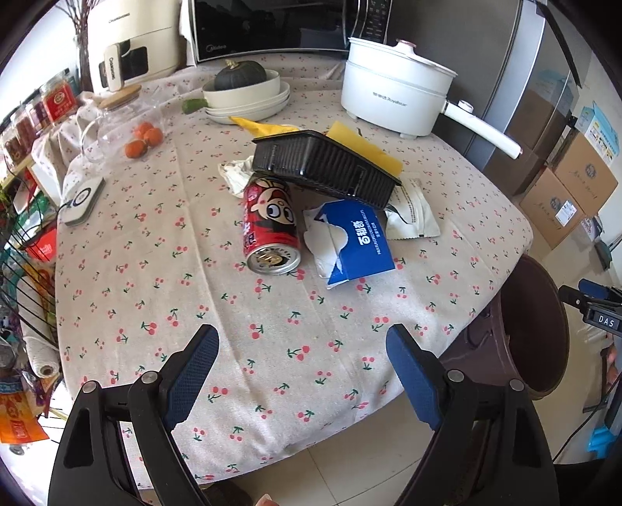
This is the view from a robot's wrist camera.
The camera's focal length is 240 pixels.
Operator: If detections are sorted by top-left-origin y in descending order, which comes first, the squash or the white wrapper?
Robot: The white wrapper
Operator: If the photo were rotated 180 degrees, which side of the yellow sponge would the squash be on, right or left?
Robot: Right
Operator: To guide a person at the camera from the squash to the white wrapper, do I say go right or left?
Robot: Right
